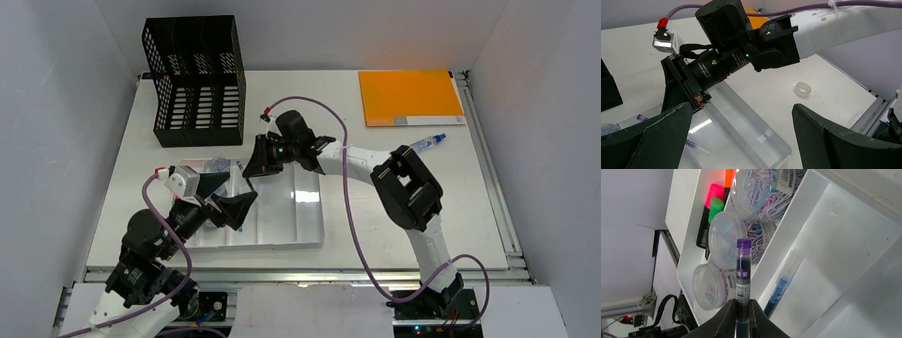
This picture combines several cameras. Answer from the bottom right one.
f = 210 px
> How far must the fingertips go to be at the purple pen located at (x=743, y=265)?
0.031 m from the fingertips.
